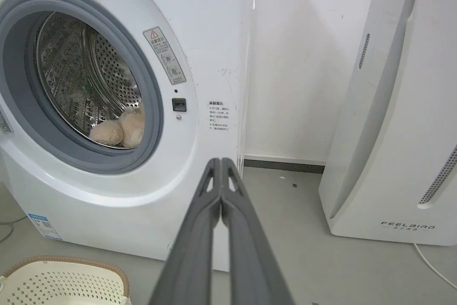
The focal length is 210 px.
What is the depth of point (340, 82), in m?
0.728
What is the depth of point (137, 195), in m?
0.481
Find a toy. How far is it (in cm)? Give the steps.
Location: (119, 130)
Endpoints: (91, 129), (123, 134)
Size in the image = sqrt((123 - 91)^2 + (134 - 129)^2) = 32 px
Real size: about 7.9 cm
Distance from the camera = focal length * real size / size in the image = 210 * 7.9 / 32 = 51.8 cm
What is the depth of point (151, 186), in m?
0.458
